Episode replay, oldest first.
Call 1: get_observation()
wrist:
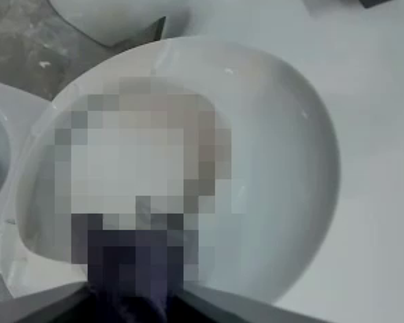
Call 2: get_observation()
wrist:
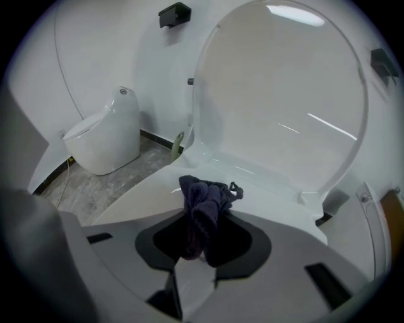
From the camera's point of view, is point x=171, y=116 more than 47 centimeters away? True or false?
true
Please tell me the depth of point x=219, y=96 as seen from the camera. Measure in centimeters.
15.6
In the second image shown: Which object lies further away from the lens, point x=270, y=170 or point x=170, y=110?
point x=170, y=110
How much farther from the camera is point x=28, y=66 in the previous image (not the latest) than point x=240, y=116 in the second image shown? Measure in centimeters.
48.6
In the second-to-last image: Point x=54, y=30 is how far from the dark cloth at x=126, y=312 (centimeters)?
120.2
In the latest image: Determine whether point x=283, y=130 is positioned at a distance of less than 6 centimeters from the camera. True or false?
false
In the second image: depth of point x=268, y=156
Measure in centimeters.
16.3
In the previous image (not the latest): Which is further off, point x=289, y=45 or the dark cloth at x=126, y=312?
point x=289, y=45
